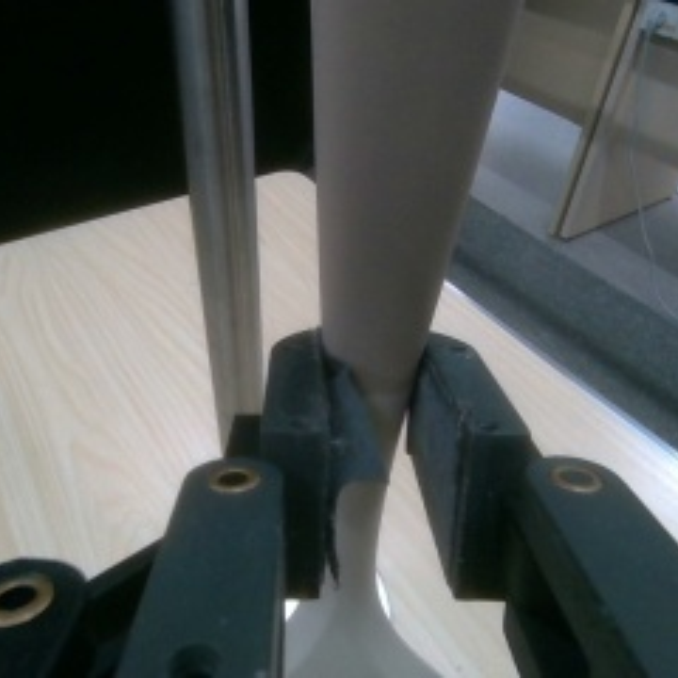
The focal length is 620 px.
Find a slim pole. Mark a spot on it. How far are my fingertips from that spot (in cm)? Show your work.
Where the fingertips would meet: pixel (358, 374), depth ≈ 11.2 cm
Slim pole: pixel (218, 213), depth ≈ 16.5 cm
Ahead = object depth - fingertip depth = 16.5 - 11.2 = 5.3 cm
Right of the fingertips ≈ -3.3 cm
Down from the fingertips ≈ -4.0 cm
Total distance = sqrt(ahead^2 + right^2 + down^2) = sqrt(5.3^2 + (-3.3)^2 + (-4.0)^2) = 7.4 cm
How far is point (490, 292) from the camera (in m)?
1.637
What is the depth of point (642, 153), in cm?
155.0
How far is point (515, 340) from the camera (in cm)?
52.9
